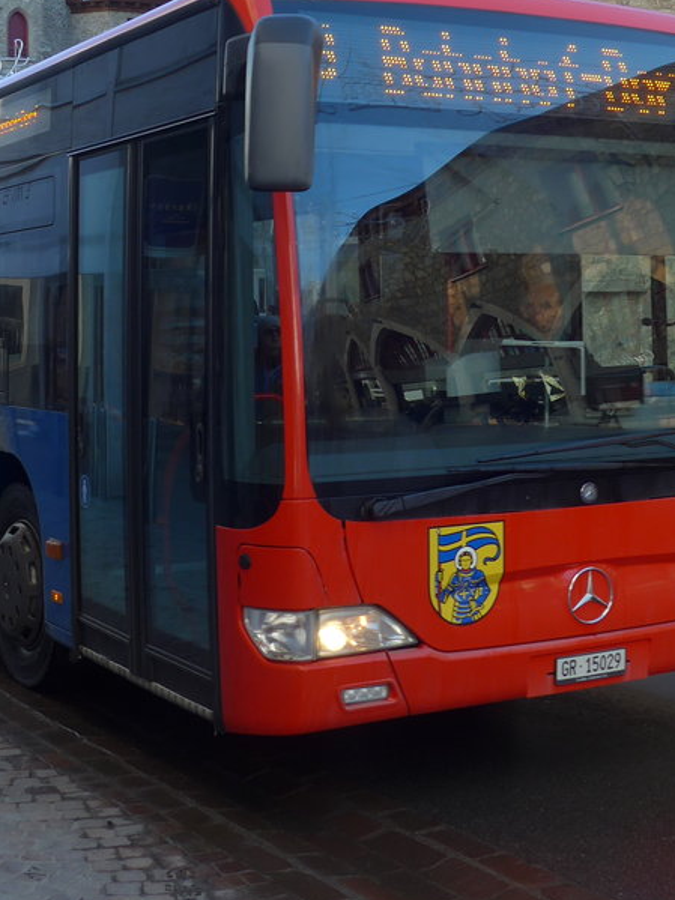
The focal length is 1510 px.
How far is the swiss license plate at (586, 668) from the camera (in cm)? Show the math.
Endpoints: (553, 673), (628, 661)
Actual span ≈ 27.0 cm
Span in the image = √((628 − 553)² + (673 − 661)²) = 76 px
Depth = focal length × actual span ÷ span in the image = 1510 × 27.0 ÷ 76 = 536.4 cm
